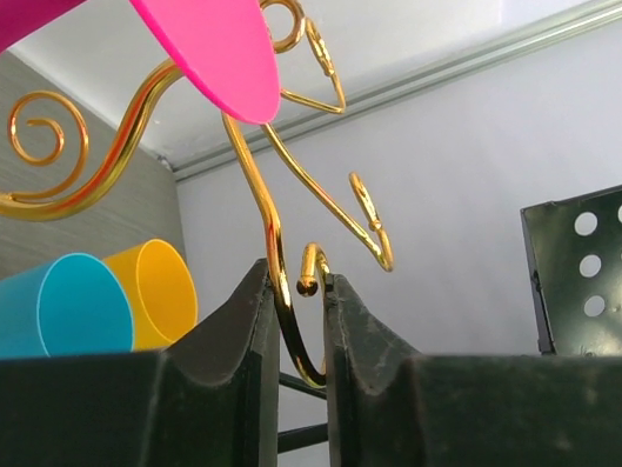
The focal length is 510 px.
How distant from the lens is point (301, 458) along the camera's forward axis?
0.72m

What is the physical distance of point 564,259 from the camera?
0.47 metres

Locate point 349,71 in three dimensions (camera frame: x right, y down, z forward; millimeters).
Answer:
(61, -252, 783)

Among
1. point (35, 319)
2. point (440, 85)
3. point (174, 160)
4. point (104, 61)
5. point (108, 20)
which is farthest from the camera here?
point (174, 160)

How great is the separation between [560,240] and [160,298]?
1.195 feet

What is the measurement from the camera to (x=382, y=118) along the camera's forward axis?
84.1cm

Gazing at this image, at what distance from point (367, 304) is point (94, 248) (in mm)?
386

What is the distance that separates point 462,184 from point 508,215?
0.08 m

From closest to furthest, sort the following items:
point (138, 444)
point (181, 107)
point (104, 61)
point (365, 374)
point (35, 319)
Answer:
point (138, 444)
point (365, 374)
point (35, 319)
point (104, 61)
point (181, 107)

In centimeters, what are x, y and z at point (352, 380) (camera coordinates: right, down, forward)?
(0.6, 2.1, 7.2)

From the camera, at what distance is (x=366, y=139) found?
2.753 feet

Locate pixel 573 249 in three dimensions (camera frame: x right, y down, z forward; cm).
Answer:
(24.7, 1.5, 47.3)

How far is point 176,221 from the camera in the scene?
83.1 cm

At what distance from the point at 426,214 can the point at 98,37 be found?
0.51m

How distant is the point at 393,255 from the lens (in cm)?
77.1

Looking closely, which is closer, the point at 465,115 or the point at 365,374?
the point at 365,374

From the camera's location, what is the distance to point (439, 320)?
0.73 metres

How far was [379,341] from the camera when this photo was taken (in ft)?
0.30

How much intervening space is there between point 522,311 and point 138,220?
0.55 meters

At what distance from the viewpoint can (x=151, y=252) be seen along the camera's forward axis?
16.01 inches

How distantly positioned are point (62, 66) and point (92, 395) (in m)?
0.71

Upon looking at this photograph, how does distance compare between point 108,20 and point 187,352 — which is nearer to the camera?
point 187,352

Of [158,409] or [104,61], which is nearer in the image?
[158,409]
